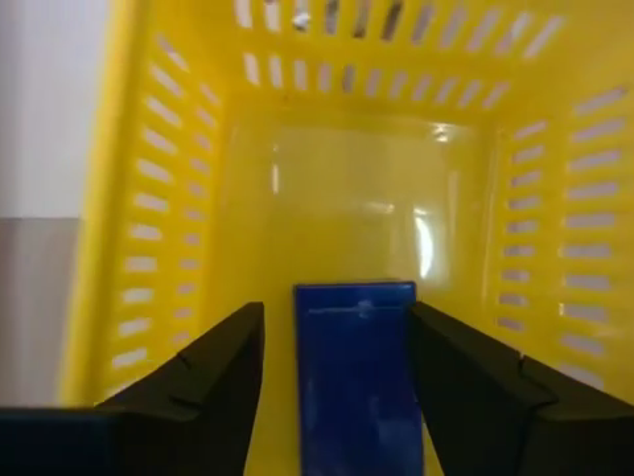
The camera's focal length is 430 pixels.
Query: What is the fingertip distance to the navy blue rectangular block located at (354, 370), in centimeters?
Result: 1.4
